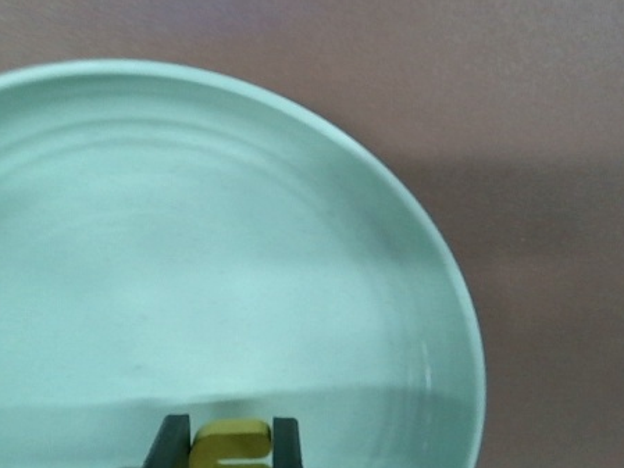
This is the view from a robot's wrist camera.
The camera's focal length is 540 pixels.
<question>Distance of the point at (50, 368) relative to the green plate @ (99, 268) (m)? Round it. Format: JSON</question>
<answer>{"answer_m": 0.04}</answer>
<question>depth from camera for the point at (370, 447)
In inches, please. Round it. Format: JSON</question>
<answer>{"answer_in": 7}</answer>
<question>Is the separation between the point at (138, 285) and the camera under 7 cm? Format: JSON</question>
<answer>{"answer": false}</answer>
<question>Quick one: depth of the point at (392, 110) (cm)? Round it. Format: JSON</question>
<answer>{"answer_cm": 16}</answer>
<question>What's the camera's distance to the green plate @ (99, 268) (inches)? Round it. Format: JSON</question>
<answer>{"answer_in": 6}</answer>
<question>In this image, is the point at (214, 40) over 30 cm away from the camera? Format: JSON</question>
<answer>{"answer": false}</answer>
